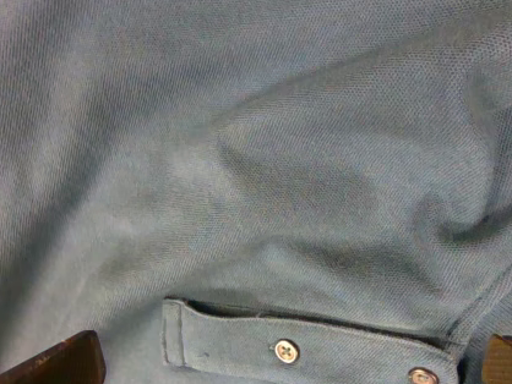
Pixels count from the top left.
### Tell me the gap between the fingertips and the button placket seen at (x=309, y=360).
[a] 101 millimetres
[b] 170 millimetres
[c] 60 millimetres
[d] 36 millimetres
a

